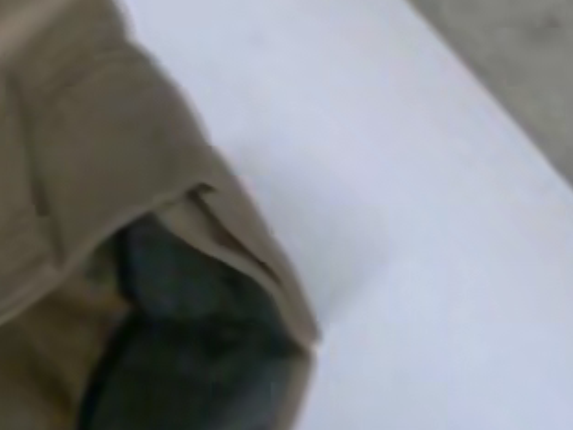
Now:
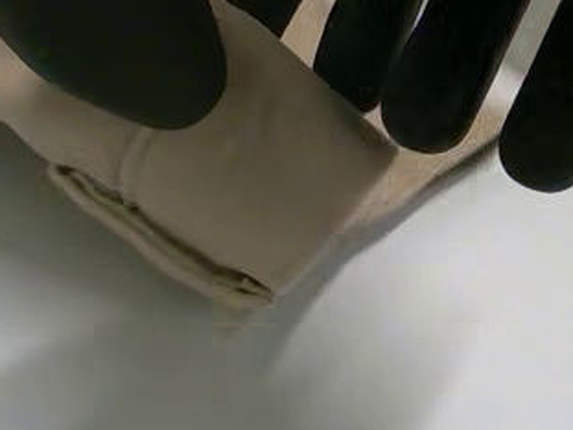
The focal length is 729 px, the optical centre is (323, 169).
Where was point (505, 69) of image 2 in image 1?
[428, 26]
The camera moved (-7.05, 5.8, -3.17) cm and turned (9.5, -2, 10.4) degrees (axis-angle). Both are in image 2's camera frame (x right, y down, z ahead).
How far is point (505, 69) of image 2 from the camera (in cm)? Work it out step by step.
Same point in image 1: (428, 26)
Lens distortion: small
Corrected for the turn = (428, 26) rotated by (-9.5, 2, -10.4) degrees = (435, 129)
Shift in x = 435 - 505 = -70 px
Pixels from centre = 435 - 323 = 112 px
Depth = (focal length * move right - pixels from centre * move ahead) / shift = (729 * (-7.05) - 112 * (-3.17)) / (-70) = (-5139.45 - (-355.04)) / (-70) = -4784.41 / (-70) = 68.3 cm
